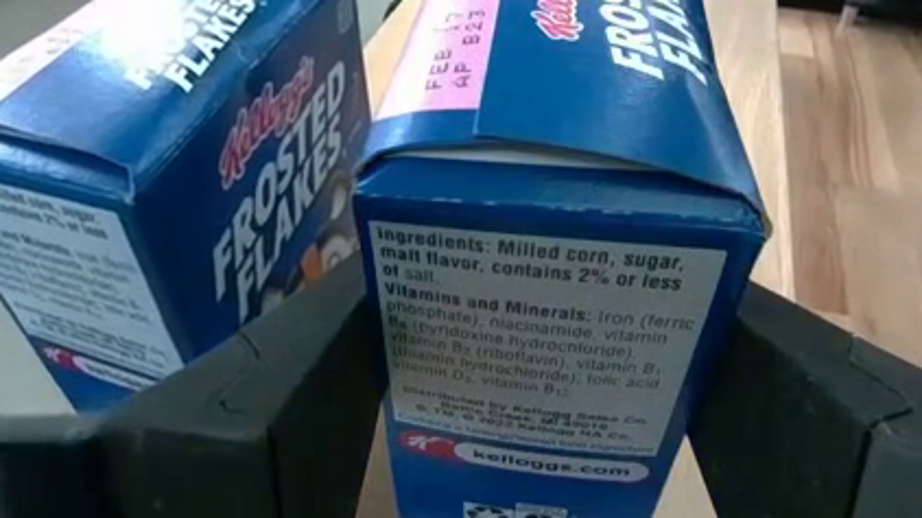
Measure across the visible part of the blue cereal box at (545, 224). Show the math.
Actual size: about 4.1 cm
Opposite edges: (363, 251), (757, 195)
Apparent size = sqrt((757 - 363)^2 + (251 - 195)^2) = 398 px
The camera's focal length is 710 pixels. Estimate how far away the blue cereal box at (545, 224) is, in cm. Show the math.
Depth = focal length * actual size / apparent size = 710 * 4.1 / 398 = 7.3 cm
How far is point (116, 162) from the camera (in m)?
0.10
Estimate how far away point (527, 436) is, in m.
0.10
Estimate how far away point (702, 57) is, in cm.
8.6
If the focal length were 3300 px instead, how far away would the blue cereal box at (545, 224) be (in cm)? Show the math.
Depth = focal length * actual size / apparent size = 3300 * 4.1 / 398 = 34.0 cm
